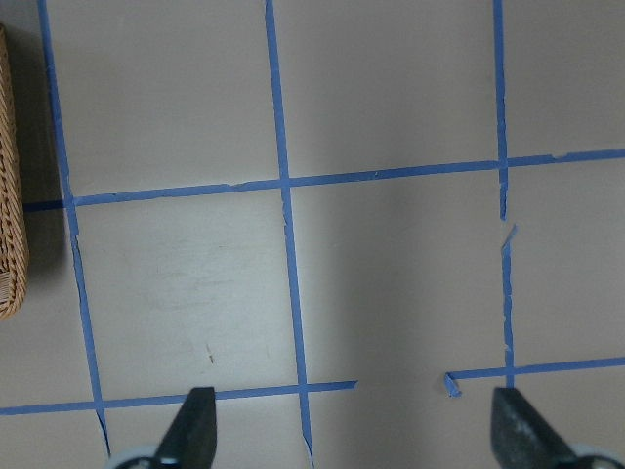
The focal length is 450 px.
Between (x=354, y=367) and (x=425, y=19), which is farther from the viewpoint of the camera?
(x=354, y=367)

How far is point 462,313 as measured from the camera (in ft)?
1.693

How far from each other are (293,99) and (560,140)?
0.294 m

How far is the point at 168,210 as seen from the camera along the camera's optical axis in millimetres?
502

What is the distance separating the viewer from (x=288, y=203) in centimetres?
50.2

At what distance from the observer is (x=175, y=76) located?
1.594ft

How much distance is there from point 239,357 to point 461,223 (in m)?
0.293

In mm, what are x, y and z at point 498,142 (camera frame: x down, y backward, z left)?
(-103, -494, -200)

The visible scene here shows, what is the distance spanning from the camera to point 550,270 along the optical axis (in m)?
0.511

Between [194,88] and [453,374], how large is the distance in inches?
17.03

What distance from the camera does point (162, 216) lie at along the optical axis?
0.503 meters

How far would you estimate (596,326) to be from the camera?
0.519 m

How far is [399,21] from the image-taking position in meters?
0.480

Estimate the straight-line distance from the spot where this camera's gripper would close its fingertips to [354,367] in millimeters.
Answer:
376

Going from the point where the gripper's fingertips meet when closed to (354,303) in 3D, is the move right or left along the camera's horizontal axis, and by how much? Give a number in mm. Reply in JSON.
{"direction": "right", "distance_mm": 32}

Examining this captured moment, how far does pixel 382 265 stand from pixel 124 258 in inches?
11.39

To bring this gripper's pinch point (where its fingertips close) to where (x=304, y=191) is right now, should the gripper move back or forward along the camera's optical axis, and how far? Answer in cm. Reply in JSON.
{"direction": "forward", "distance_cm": 34.0}

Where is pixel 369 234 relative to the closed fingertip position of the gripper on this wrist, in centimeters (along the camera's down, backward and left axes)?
(-5.9, -34.5, -4.8)

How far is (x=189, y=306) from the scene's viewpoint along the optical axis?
51.4 cm

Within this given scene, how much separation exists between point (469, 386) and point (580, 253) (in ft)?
0.645

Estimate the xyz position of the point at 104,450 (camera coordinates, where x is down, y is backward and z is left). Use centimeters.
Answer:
(25.4, -53.4, 24.9)

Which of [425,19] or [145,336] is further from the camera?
[145,336]

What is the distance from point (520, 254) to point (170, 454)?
1.575 ft

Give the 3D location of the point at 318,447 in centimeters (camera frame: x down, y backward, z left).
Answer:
(25.0, -53.4, -0.4)
